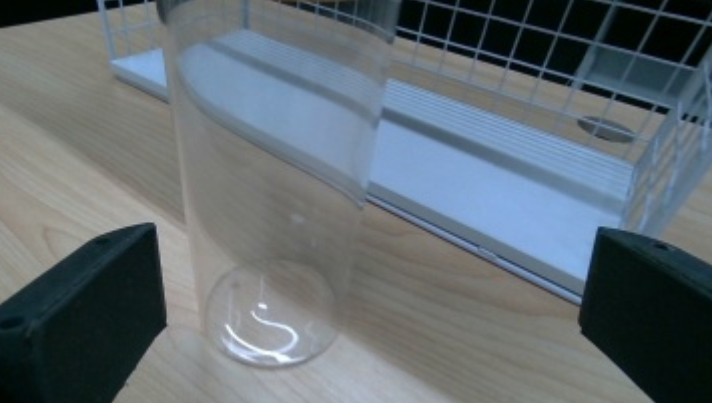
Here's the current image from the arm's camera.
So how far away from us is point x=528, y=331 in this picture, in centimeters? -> Around 20.9 centimeters
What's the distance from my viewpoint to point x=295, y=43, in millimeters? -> Around 104 millimeters
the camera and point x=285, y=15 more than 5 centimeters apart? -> Yes
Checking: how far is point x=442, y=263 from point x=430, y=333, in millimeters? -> Around 48 millimeters
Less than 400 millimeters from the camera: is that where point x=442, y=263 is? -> Yes
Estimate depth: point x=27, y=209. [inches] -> Around 9.0 inches
